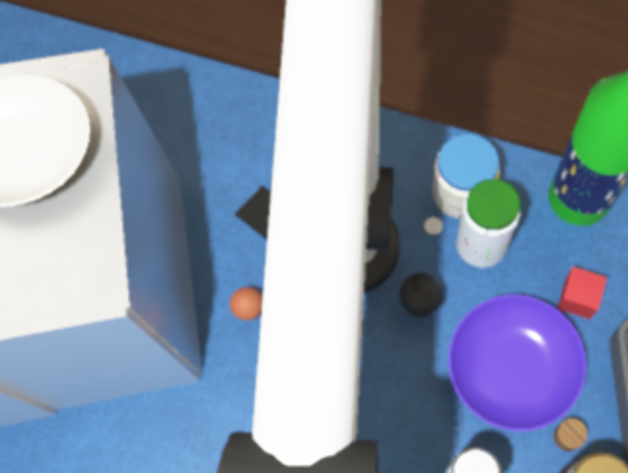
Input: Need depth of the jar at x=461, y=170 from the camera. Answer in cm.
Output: Estimated at 96.2 cm.
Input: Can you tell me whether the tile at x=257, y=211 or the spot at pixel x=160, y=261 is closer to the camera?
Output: The spot at pixel x=160, y=261 is nearer the lens.
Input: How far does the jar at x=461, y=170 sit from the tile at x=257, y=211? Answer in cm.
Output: Best guess: 28.4 cm.
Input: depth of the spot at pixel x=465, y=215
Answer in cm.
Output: The camera is 91.4 cm from the spot at pixel x=465, y=215.
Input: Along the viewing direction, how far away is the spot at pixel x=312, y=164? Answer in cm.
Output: About 57.5 cm from the camera.
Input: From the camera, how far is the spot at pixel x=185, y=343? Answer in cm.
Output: The camera is 93.3 cm from the spot at pixel x=185, y=343.
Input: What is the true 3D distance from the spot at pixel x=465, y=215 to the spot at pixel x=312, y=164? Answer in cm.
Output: Straight line: 38.6 cm.
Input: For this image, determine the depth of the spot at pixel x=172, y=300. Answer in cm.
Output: It's about 90.6 cm away.
